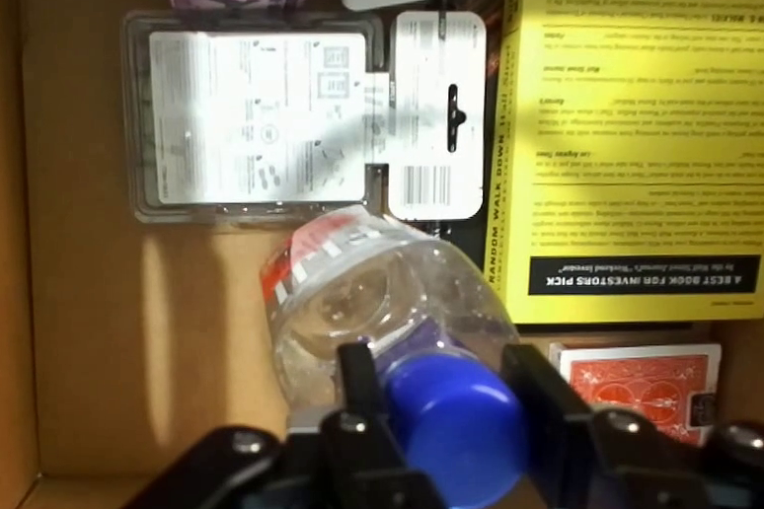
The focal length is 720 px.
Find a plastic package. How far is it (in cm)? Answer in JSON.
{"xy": [202, 178], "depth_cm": 35.3}
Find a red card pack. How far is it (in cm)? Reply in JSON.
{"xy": [653, 380], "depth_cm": 40.3}
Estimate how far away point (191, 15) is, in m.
0.337
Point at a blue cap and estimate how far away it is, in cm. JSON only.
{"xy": [456, 411], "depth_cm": 14.9}
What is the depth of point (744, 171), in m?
0.359
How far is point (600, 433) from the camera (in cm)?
12.2
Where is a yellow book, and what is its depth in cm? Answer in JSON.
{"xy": [649, 54], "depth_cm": 34.3}
